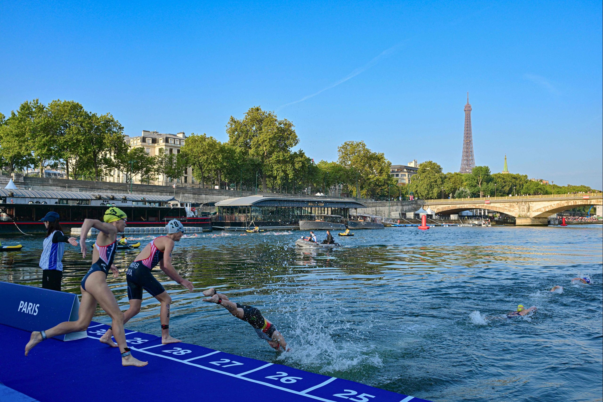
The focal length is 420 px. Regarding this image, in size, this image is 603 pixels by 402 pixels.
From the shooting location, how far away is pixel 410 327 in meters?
11.1

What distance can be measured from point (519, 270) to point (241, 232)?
1627 inches

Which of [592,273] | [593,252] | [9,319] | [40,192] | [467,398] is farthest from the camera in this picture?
[40,192]

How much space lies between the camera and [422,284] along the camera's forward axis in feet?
59.4

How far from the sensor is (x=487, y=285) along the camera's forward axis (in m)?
18.0

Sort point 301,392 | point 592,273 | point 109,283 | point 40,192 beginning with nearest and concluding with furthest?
point 301,392 → point 109,283 → point 592,273 → point 40,192

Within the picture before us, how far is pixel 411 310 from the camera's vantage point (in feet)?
43.0

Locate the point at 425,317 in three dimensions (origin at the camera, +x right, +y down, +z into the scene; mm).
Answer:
(3562, 3349, 12203)

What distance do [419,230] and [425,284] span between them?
61334 mm

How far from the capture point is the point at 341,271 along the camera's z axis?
22000 mm

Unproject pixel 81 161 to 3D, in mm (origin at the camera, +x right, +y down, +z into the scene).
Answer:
(-34709, -6172, 67062)

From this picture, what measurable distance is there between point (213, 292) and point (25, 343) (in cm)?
355

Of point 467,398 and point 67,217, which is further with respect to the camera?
point 67,217

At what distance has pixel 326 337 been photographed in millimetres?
10016

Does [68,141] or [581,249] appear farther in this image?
[68,141]

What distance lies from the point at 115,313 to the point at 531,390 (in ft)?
23.8

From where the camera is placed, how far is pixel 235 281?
1797 centimetres

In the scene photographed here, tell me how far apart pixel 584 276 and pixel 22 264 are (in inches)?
1092

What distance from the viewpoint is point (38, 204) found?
46438 millimetres

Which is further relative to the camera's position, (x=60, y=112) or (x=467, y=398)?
(x=60, y=112)

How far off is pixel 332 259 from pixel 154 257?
68.9 feet

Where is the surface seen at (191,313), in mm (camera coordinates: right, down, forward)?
(-3106, 3183, 11984)

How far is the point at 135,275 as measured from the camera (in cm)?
738
